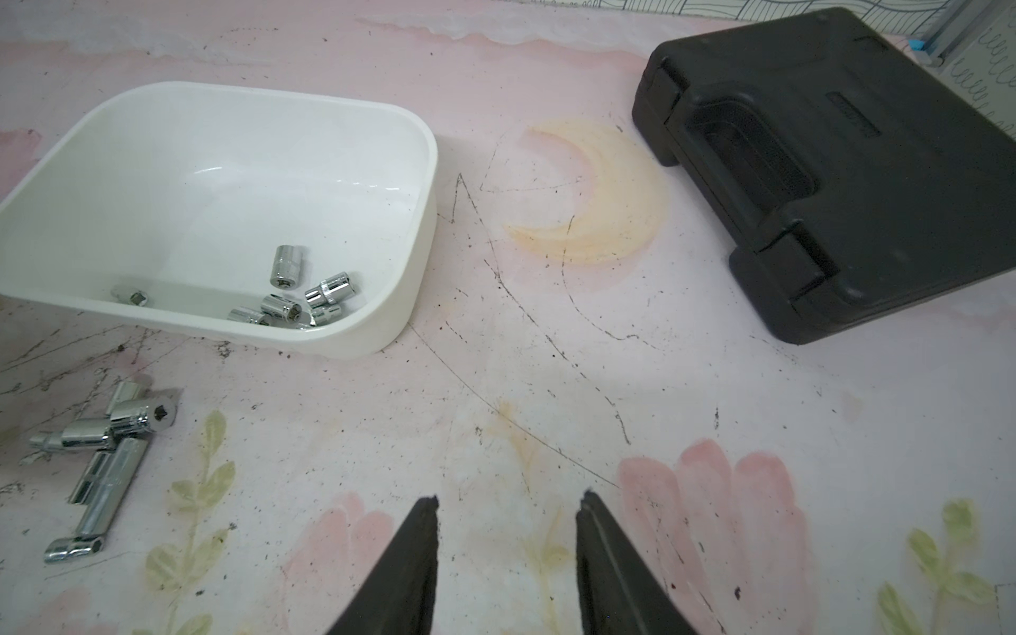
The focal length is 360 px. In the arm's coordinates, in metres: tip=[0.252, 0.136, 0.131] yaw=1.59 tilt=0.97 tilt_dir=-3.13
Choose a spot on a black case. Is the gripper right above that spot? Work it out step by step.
Black case: at (857, 165)
Where the gripper would land: (502, 520)
Gap right in the picture ~ 0.226 m
Gap up in the picture ~ 0.185 m
Picture right, in the arm's axes = (cos(yaw), sin(yaw)) = (cos(1.59), sin(1.59)) = (-0.019, 1.000)
Picture up, in the arm's axes = (-sin(yaw), cos(yaw)) = (-1.000, -0.019)
Move = gap right * picture right + gap up * picture up = 0.226 * (-0.019, 1.000) + 0.185 * (-1.000, -0.019) = (-0.189, 0.222) m
Goal = tip + move = (0.252, 0.136) + (-0.189, 0.222) = (0.063, 0.358) m
Length of the move = sqrt((-0.189)**2 + 0.222**2) = 0.292 m
Lined up (within 0.02 m)? 0.292 >= 0.02, so no
